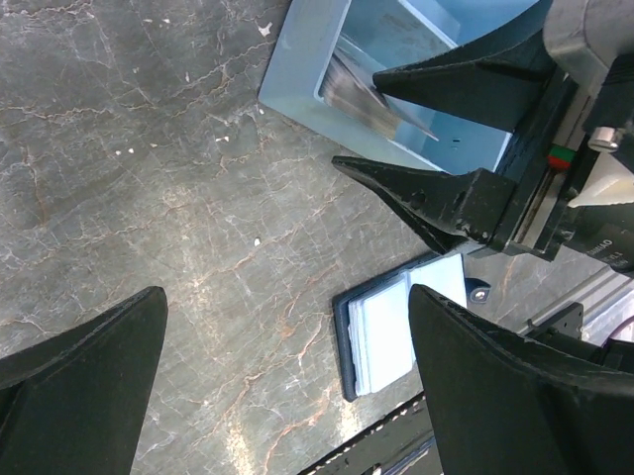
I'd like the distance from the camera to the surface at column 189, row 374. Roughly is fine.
Somewhere near 29 centimeters.
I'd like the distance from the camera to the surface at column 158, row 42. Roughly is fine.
Somewhere near 24 centimeters.
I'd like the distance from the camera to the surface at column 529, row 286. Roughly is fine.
Somewhere near 54 centimeters.
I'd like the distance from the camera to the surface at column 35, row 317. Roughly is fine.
Somewhere near 23 centimeters.
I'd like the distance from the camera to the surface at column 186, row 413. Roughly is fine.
Somewhere near 29 centimeters.
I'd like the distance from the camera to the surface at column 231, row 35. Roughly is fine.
Somewhere near 26 centimeters.
